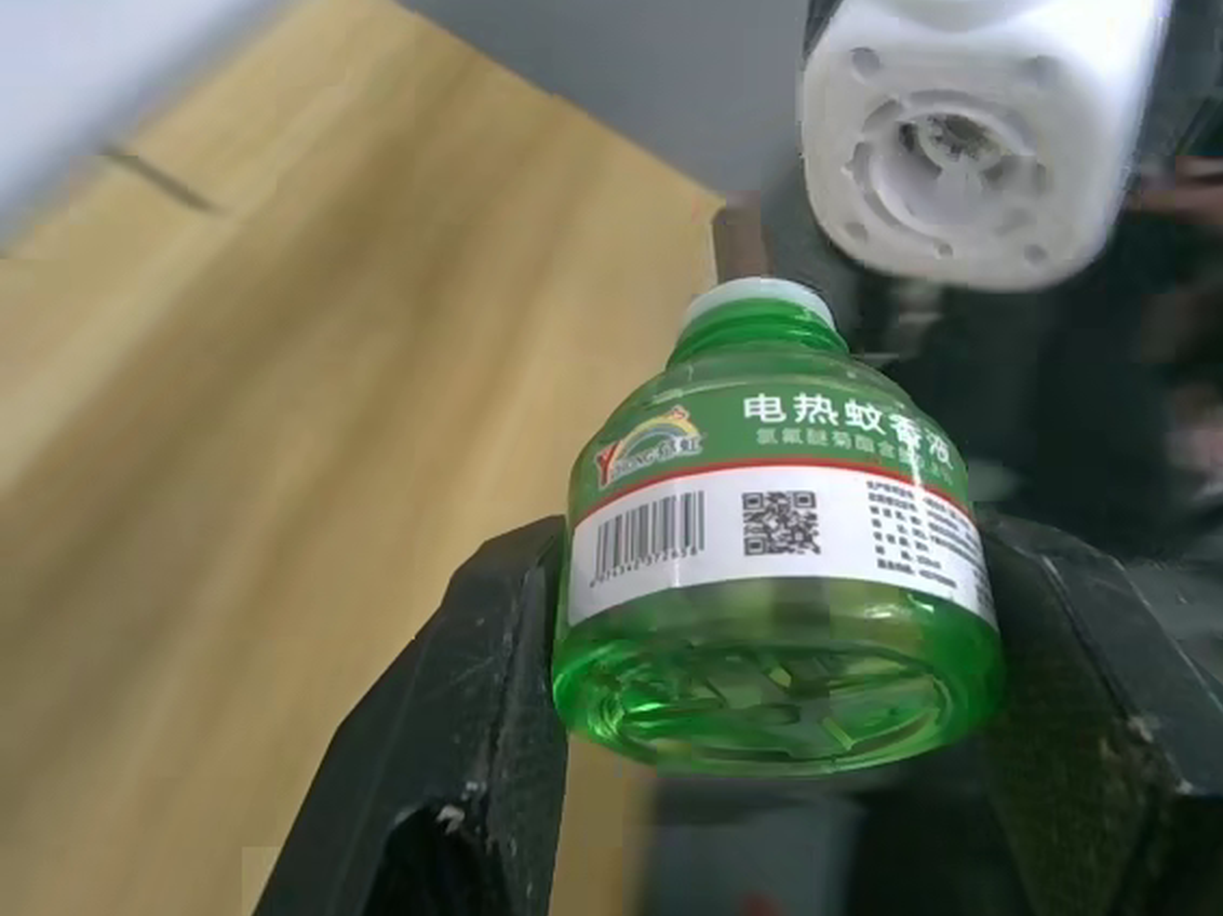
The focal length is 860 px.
Were the two exactly the same model, which would appear tinier in this gripper's view, the green bottle at column 774, row 612 or the white cap at column 757, row 288?

the white cap

Assuming the white cap at column 757, row 288 and the green bottle at column 774, row 612 were identical in real size, which would cover more pixels, the white cap at column 757, row 288 or the green bottle at column 774, row 612?

the green bottle

